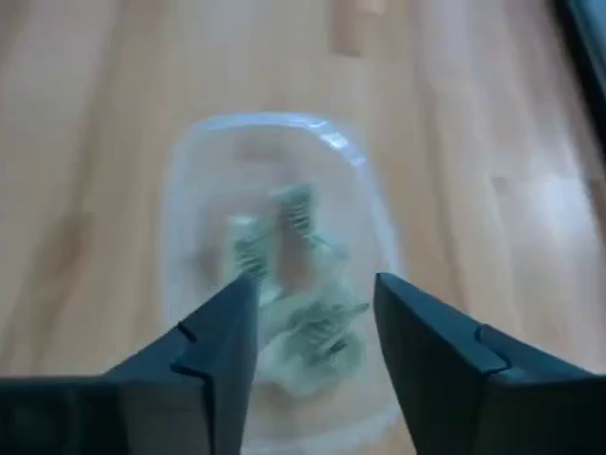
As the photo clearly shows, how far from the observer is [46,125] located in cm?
21.9

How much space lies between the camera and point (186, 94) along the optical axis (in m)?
0.25

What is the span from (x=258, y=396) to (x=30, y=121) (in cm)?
18.9

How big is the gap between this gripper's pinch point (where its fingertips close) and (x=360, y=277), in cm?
11.8

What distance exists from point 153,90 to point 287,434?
204mm

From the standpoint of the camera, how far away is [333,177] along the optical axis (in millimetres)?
221

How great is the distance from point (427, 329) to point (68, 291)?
17.4cm

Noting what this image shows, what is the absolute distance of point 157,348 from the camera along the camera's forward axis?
0.212 ft

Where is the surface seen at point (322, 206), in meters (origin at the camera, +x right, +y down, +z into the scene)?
(0.011, -0.012, 0.231)

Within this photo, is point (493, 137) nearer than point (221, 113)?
No

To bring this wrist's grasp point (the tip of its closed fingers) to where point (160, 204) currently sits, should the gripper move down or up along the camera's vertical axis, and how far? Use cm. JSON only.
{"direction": "up", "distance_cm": 3.1}

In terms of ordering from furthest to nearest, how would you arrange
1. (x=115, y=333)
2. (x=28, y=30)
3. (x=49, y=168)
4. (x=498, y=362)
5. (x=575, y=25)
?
1. (x=575, y=25)
2. (x=28, y=30)
3. (x=49, y=168)
4. (x=115, y=333)
5. (x=498, y=362)

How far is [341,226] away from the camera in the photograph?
0.23 meters

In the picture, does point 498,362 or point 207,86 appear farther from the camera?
point 207,86

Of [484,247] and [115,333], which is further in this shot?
[484,247]

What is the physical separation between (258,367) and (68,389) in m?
0.17

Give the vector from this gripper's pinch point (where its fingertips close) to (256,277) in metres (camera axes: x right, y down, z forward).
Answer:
(-0.029, 0.006, 0.092)

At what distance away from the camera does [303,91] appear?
27.0 cm

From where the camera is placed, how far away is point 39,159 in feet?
0.69

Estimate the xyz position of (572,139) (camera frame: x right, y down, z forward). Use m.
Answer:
(0.200, -0.065, 0.311)

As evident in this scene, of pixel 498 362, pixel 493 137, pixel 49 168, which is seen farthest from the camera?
pixel 493 137

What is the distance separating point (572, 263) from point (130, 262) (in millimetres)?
263

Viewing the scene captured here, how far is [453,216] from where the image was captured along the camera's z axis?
10.16 inches

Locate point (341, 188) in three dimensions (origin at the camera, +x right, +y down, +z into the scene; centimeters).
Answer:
(2.0, -2.1, 22.0)

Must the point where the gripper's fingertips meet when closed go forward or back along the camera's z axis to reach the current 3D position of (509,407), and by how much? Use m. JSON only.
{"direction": "back", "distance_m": 0.053}

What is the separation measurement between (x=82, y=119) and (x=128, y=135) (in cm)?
2.7

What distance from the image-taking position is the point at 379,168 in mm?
259
